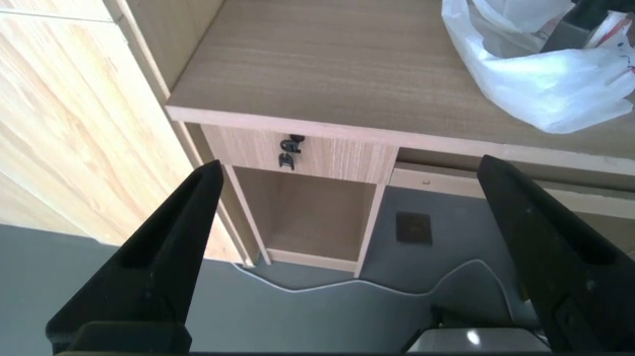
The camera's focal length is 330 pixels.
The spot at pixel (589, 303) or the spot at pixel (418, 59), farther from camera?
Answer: the spot at pixel (418, 59)
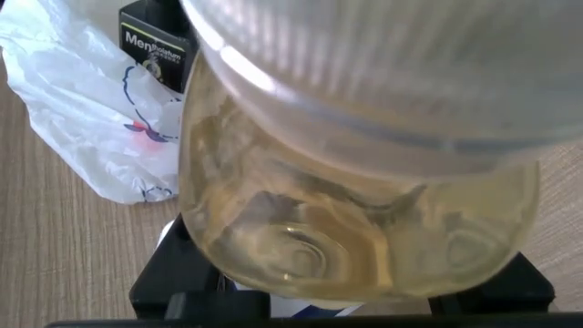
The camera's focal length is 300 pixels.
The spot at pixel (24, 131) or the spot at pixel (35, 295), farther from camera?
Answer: the spot at pixel (24, 131)
